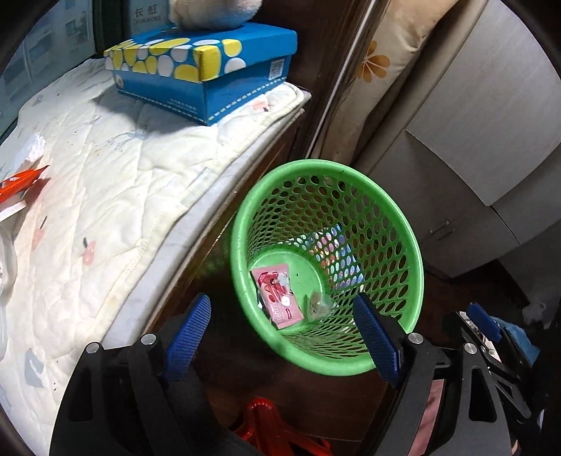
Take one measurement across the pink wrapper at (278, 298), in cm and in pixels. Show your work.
Real span ≈ 13.0 cm
Edge pixels: (268, 266), (287, 326)
Span in the image = √((287 − 268)² + (326 − 266)²) = 63 px
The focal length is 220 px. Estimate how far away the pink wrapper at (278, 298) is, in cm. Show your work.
Distance from the camera = focal length × real span / span in the image = 220 × 13.0 / 63 = 45.4 cm
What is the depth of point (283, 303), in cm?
42.0
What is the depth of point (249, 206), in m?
0.220
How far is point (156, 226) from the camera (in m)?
0.140
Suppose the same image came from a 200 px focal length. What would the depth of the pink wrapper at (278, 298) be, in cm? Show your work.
Distance from the camera = focal length × real span / span in the image = 200 × 13.0 / 63 = 41.3 cm
